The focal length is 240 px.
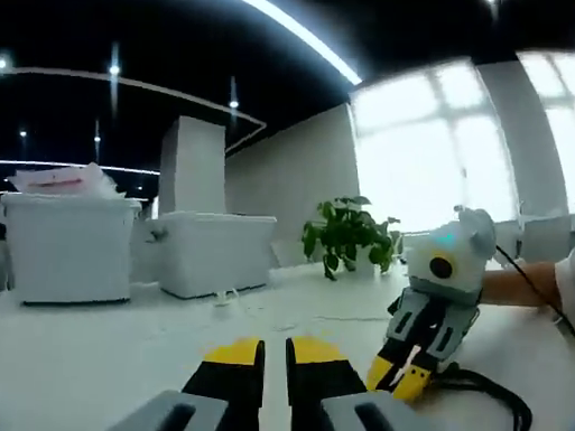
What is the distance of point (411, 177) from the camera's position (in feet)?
7.632

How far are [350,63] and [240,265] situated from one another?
276.6 cm

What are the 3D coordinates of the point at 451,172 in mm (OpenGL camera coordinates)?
(1712, 456, -2014)

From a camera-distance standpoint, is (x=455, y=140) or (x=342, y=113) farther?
(x=342, y=113)

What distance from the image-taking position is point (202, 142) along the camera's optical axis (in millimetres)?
2955

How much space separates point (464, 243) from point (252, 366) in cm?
18.9

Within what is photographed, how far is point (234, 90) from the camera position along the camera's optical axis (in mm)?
2752

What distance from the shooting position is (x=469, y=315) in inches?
6.15

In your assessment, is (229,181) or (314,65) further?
(229,181)

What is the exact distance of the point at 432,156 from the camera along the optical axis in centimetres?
216.5

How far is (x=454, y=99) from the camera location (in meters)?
1.907

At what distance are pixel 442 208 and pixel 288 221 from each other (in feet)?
6.761

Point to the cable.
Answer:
[516, 404]

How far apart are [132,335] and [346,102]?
328.9cm

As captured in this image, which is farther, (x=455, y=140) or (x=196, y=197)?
(x=196, y=197)

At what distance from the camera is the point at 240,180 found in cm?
425.1

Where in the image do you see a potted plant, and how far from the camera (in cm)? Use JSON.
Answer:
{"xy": [346, 235], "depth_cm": 89.3}

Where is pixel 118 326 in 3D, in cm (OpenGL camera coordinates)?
(-32.0, -20.9, -32.7)

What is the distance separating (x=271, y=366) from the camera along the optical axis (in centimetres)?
25.1
